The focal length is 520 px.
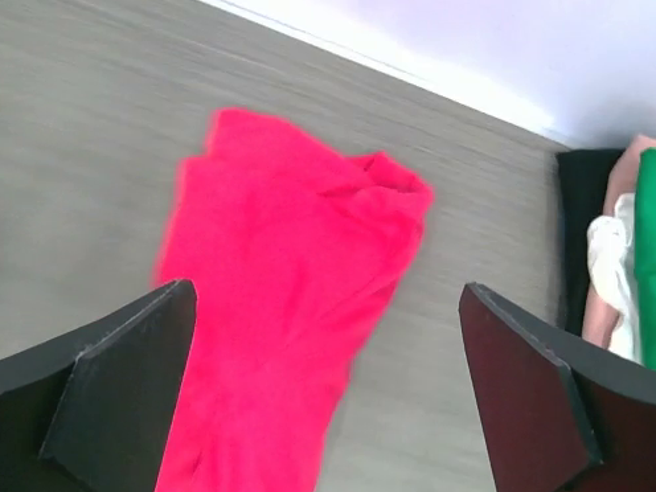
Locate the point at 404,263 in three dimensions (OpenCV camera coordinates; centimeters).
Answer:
(5.9, 1.4, 40.3)

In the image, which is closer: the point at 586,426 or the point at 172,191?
the point at 586,426

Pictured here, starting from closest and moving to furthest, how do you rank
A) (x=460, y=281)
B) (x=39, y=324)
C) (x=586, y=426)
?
(x=586, y=426) < (x=39, y=324) < (x=460, y=281)

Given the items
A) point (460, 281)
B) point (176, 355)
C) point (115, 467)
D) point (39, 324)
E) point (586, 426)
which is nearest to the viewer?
point (586, 426)

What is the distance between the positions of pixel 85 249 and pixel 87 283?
0.087 ft

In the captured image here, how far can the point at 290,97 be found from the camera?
0.45 meters

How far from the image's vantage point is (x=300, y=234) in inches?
15.87

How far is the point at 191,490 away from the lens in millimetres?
352

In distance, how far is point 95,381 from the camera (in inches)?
3.55

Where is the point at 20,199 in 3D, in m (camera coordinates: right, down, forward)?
(-0.236, -0.036, 0.396)

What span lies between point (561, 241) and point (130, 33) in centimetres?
41.5

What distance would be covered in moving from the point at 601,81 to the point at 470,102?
10.9 centimetres

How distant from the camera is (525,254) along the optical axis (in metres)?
0.45

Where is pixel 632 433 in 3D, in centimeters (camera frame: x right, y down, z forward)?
(3.8, 2.3, 6.4)

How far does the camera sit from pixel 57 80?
419 millimetres

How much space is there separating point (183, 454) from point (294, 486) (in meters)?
0.08

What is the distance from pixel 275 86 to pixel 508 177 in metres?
0.22

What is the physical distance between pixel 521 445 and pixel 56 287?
37.3 centimetres

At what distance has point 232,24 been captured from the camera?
0.45 metres

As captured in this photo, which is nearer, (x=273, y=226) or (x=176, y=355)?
(x=176, y=355)

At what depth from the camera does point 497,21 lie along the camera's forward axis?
395 millimetres

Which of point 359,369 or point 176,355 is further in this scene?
point 359,369

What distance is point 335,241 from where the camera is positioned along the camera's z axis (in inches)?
15.74
